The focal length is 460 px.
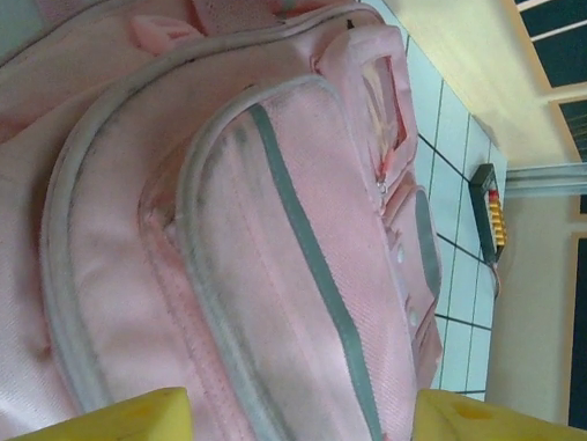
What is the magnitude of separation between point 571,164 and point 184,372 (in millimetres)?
818

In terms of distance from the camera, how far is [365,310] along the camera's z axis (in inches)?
8.54

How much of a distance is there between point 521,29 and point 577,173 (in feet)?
1.306

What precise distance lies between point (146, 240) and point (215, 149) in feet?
0.127

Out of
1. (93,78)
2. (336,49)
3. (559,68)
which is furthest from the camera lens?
(559,68)

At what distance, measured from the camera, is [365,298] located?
0.719 ft

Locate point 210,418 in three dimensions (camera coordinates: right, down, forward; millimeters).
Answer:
(-29, 69, 155)

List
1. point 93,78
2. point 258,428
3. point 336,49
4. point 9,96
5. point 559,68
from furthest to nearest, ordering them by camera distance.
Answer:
point 559,68, point 336,49, point 93,78, point 9,96, point 258,428

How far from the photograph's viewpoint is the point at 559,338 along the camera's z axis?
2.438 feet

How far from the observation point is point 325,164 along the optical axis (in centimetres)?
20.7

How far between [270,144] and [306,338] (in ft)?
0.242

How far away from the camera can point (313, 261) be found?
182 millimetres

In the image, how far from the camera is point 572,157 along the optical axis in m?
0.754

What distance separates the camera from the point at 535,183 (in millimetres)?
820

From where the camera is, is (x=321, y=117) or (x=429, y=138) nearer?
(x=321, y=117)

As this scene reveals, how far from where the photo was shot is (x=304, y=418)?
16.2 cm

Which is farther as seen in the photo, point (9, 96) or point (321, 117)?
point (321, 117)

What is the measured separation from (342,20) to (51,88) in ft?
0.609

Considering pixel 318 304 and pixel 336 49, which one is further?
pixel 336 49

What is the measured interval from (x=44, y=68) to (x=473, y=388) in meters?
0.702

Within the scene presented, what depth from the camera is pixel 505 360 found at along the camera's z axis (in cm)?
77.8

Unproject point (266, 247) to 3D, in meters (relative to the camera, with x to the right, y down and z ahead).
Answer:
(-0.009, 0.009, 0.161)

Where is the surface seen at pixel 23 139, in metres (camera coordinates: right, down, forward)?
(-0.095, -0.028, 0.162)
